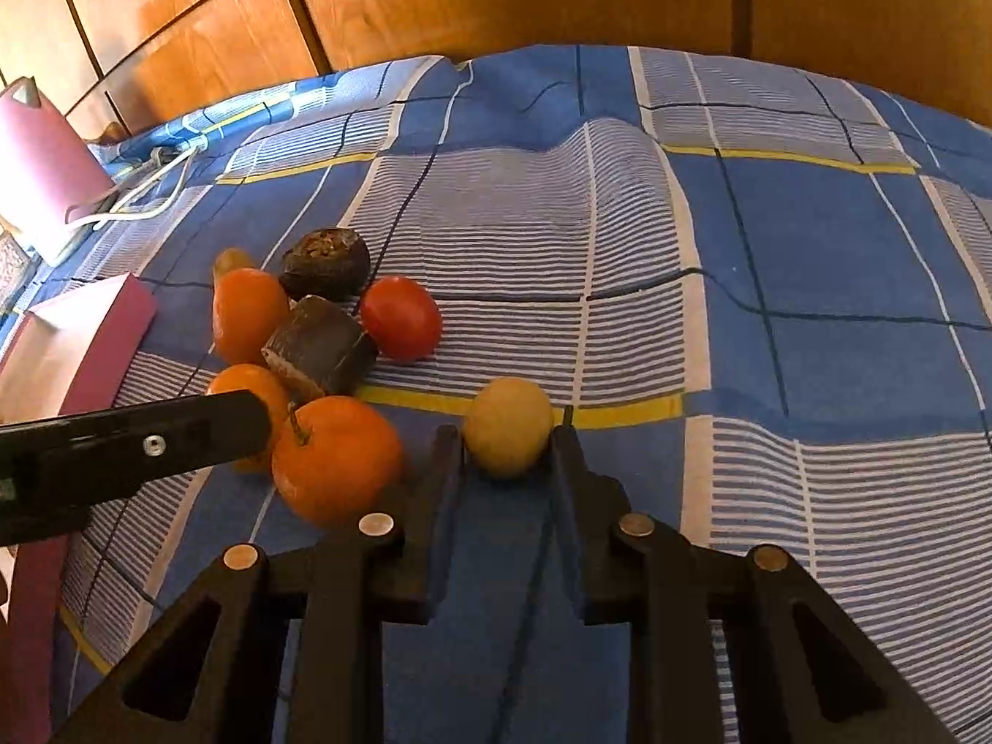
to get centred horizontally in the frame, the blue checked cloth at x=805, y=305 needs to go left.
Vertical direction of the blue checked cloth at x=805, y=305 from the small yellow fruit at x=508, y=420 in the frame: up
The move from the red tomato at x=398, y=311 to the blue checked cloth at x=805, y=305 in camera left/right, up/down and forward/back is 145 millimeters to the right, 3 millimeters up and 5 millimeters back.
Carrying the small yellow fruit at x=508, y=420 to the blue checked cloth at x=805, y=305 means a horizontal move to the right in the frame.
